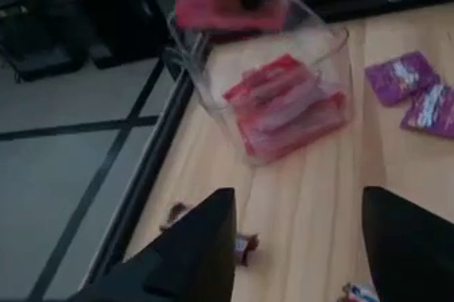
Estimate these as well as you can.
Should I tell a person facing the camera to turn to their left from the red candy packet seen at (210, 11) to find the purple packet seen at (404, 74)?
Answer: Yes.
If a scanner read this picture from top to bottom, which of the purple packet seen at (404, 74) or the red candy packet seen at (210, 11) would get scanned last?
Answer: The purple packet.
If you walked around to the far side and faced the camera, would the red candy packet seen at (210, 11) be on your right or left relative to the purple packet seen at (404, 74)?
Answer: Right.
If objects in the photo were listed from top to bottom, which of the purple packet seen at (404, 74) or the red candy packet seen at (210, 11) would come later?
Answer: The purple packet.
